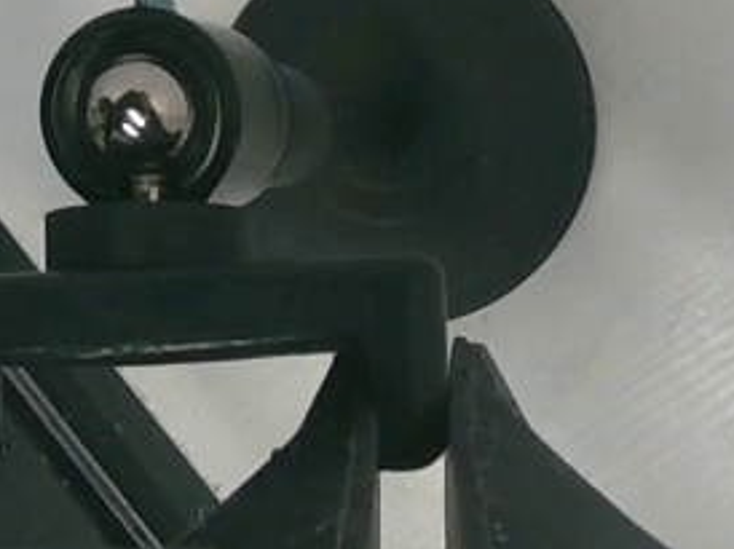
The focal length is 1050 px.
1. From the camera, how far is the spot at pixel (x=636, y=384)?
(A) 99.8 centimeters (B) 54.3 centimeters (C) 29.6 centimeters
C
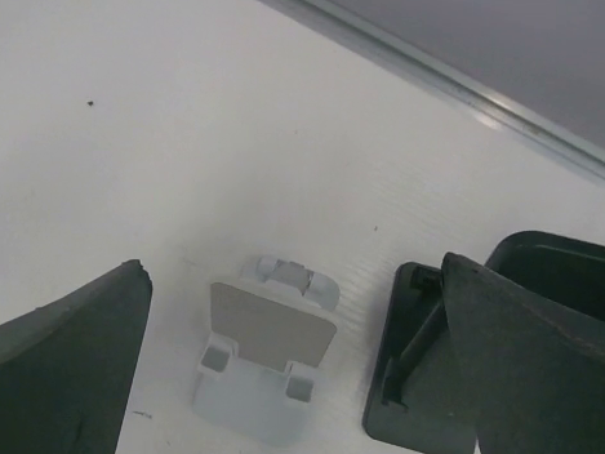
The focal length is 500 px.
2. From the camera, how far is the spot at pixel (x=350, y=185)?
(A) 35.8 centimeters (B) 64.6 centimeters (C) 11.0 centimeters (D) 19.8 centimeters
A
